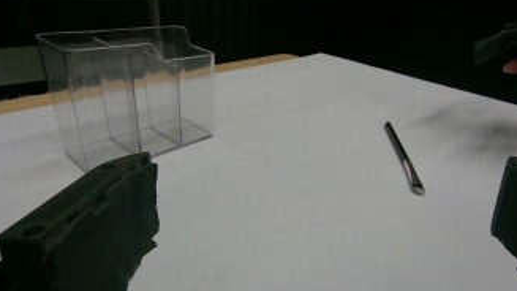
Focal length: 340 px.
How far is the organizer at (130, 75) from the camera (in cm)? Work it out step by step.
Actual size: about 13.3 cm
Edges: (53, 104), (212, 69)
Size in pixels = sqrt((212 - 53)^2 + (104 - 69)^2) = 163 px
Depth = focal length * actual size / size in pixels = 340 * 13.3 / 163 = 27.7 cm
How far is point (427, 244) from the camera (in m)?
0.249
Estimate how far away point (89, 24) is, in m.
1.769
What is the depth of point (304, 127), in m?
0.408
